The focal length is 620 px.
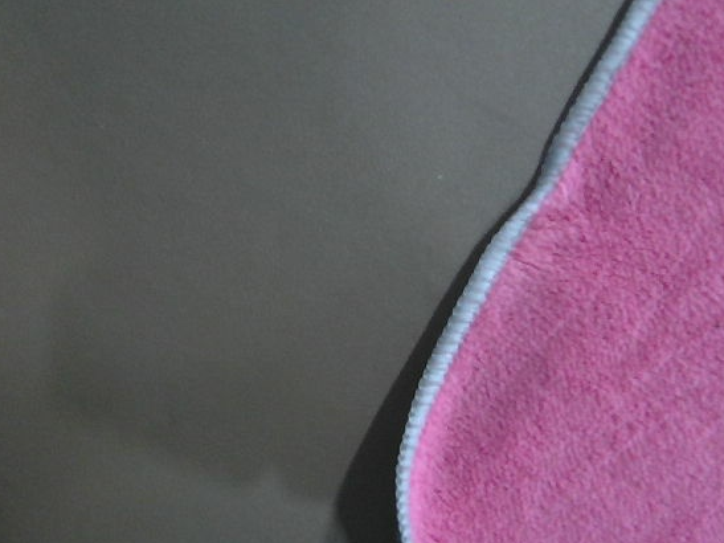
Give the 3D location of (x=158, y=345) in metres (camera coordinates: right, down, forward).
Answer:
(-0.056, 0.020, 0.169)

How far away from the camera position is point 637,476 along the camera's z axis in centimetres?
17.0

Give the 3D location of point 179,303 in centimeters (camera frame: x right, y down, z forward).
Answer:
(-5.0, 0.9, 16.9)

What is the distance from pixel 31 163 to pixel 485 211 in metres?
0.123

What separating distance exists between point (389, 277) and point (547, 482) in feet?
0.236

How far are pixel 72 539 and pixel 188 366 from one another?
6.0 cm

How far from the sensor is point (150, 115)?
166 millimetres

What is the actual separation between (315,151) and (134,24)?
5.8 centimetres

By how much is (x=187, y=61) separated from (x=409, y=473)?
12.6cm

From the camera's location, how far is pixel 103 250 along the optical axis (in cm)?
16.8

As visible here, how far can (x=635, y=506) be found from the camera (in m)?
0.171

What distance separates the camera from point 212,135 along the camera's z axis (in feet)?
0.545

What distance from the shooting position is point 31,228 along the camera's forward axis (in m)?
0.167

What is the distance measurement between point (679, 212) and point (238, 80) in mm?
124

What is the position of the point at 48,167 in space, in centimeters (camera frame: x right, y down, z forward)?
(-8.4, -2.8, 16.6)

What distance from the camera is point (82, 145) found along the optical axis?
16.6 centimetres

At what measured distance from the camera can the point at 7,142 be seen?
165 millimetres

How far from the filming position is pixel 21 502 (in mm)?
171
